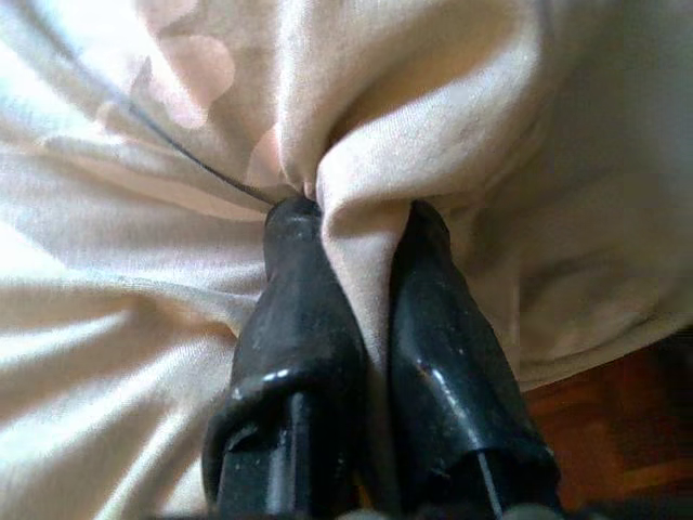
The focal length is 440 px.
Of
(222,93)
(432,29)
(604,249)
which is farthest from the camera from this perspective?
(604,249)

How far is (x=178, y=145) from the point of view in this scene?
8.3 cm

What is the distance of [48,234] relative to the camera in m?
0.089

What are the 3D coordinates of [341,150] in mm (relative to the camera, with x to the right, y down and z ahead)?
(-1, -15, 63)

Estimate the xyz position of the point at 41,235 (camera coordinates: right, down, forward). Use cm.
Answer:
(-6.2, -0.4, 8.9)

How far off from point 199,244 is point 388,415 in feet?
0.185

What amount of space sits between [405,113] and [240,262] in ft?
0.163

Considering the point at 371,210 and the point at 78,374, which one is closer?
the point at 371,210

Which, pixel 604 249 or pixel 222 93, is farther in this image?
pixel 604 249

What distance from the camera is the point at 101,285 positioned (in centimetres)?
8.7

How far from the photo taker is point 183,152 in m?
0.084

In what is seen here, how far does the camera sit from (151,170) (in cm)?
8.5

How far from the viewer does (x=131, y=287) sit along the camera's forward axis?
8.7cm

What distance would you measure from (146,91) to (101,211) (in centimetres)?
2.7

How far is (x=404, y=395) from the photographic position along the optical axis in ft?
0.180

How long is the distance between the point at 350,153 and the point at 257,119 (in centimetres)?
2.7

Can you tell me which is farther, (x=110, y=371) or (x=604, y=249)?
(x=604, y=249)

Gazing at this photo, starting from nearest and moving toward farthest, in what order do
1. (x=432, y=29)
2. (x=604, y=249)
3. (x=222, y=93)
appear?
(x=432, y=29), (x=222, y=93), (x=604, y=249)

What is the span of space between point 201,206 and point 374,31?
0.051 metres

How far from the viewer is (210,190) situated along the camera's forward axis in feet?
0.287

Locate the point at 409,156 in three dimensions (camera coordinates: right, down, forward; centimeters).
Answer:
(0.9, -1.4, 5.9)

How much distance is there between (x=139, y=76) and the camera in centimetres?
8.1
